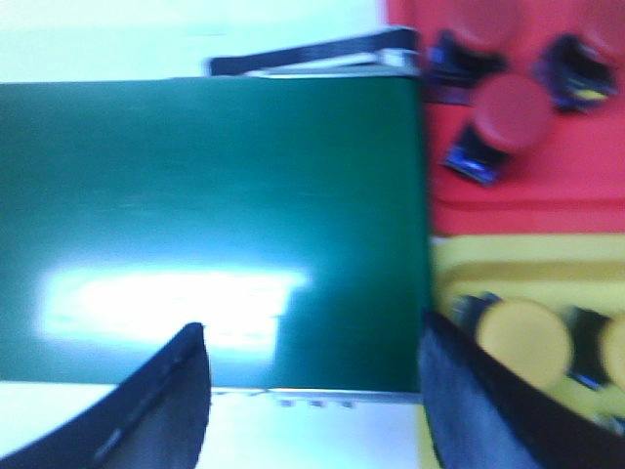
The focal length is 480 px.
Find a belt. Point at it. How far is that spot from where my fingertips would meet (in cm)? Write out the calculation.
Where the fingertips would meet: at (321, 355), depth ≈ 11.7 cm
Belt: at (196, 195), depth ≈ 23.4 cm
Ahead = object depth − fingertip depth = 23.4 − 11.7 = 11.7 cm
Right of the fingertips ≈ -5.8 cm
Down from the fingertips ≈ -4.5 cm
Distance = √(ahead² + right² + down²) = √(11.7² + (-5.8)² + (-4.5)²) = 13.8 cm
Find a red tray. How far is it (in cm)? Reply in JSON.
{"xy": [547, 195], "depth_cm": 29.8}
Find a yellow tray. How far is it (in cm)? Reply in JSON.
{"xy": [469, 265], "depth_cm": 27.0}
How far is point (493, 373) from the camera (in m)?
0.085
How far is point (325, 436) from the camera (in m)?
0.283
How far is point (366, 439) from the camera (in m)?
0.282
